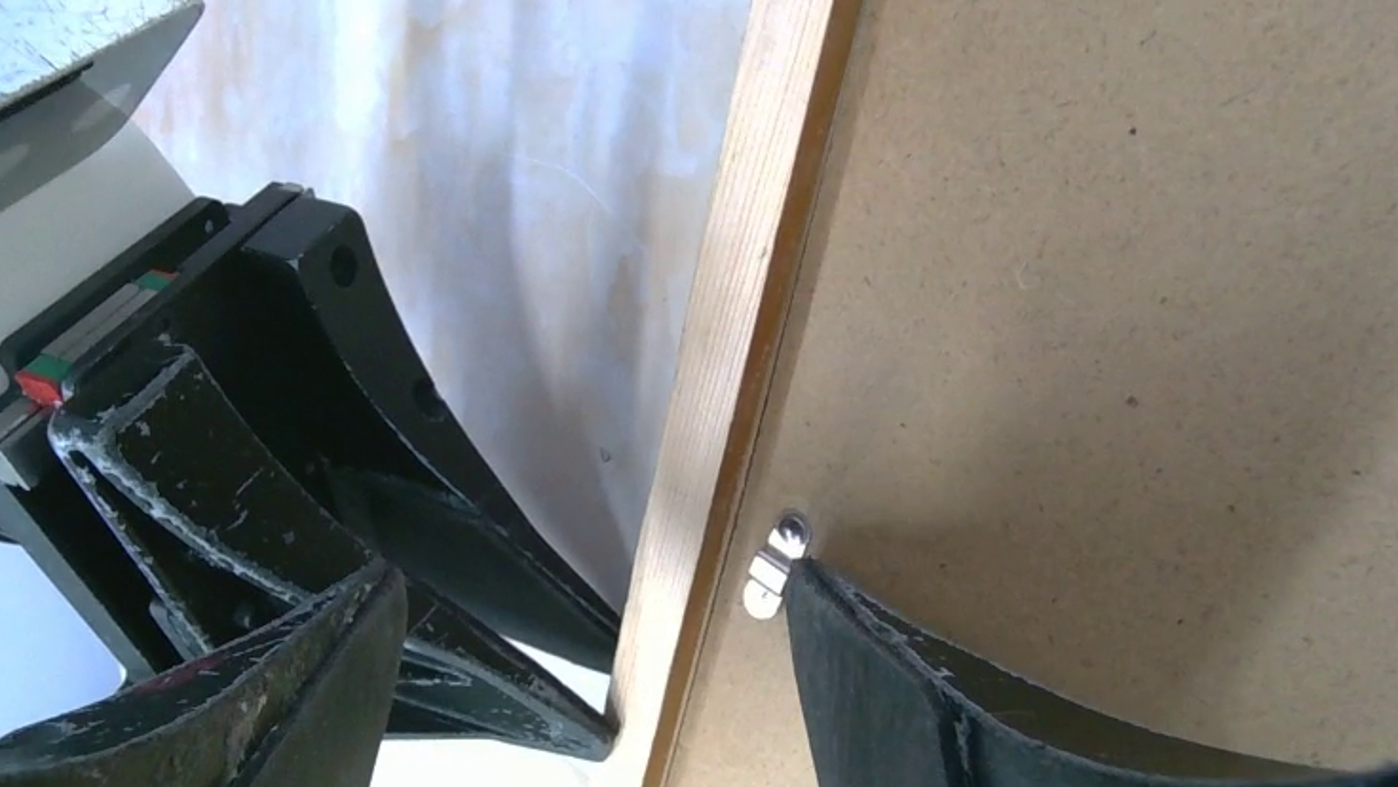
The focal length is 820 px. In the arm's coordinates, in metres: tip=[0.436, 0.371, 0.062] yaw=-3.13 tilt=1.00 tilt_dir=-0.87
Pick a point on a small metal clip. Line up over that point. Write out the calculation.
Small metal clip: at (793, 537)
Where the gripper would land: (662, 555)
Gap right in the picture ~ 0.027 m
Gap up in the picture ~ 0.008 m
Picture right, in the arm's axes = (cos(yaw), sin(yaw)) = (cos(-3.13), sin(-3.13)) = (-1.000, -0.012)
Picture up, in the arm's axes = (-sin(yaw), cos(yaw)) = (0.012, -1.000)
Move = gap right * picture right + gap up * picture up = 0.027 * (-1.000, -0.012) + 0.008 * (0.012, -1.000) = (-0.027, -0.008) m
New position = tip + move = (0.436, 0.371) + (-0.027, -0.008) = (0.409, 0.363) m
Distance to move = sqrt((-0.027)**2 + (-0.008)**2) = 0.028 m
Lined up already (within 0.02 m)? 0.028 >= 0.02, so no
